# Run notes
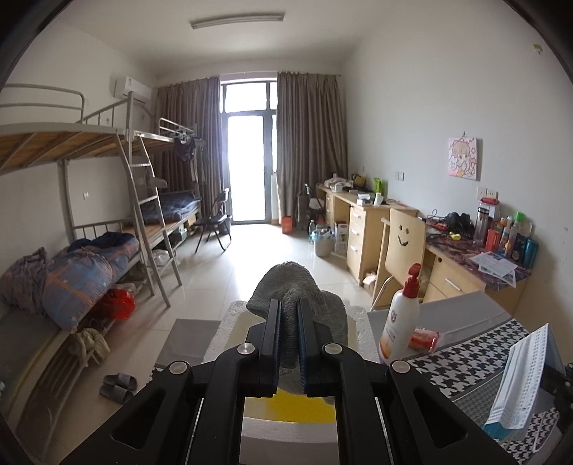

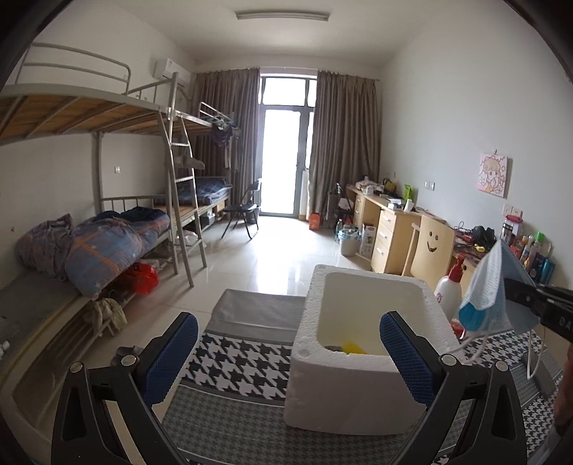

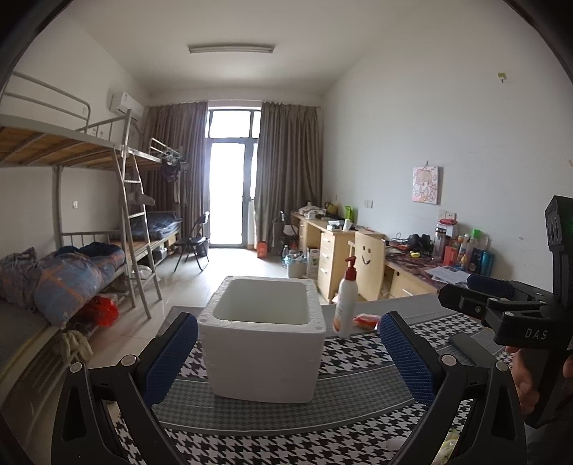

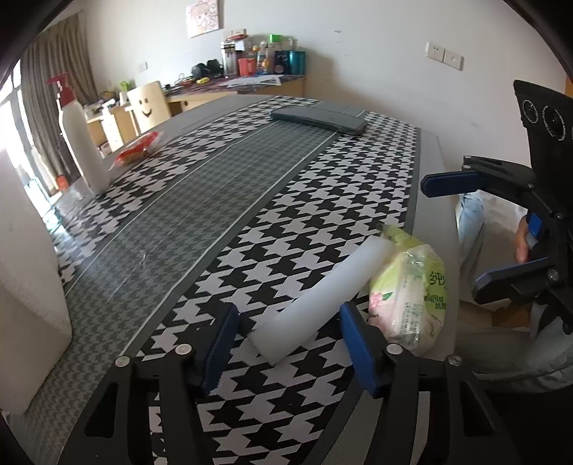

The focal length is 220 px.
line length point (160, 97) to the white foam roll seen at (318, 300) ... 1.10 m
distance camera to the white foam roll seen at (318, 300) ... 0.12 m
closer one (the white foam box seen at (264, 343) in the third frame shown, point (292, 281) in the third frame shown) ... the white foam box seen at (264, 343) in the third frame shown
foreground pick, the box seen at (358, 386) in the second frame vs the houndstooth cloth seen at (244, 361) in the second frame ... the box
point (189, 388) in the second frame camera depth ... 0.26 m
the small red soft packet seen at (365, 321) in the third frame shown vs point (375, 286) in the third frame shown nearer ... the small red soft packet seen at (365, 321) in the third frame shown
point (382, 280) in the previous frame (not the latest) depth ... 1.22 m
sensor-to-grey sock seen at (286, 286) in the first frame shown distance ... 0.14 m
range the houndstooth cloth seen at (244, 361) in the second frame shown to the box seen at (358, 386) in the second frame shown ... 0.23 m
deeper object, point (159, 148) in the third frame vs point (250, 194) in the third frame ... point (250, 194) in the third frame
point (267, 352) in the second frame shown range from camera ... 0.35 m
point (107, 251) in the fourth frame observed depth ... 0.16 m
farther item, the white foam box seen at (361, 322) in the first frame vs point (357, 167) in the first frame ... point (357, 167) in the first frame
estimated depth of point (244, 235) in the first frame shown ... 3.36 m
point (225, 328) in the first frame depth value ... 0.23 m
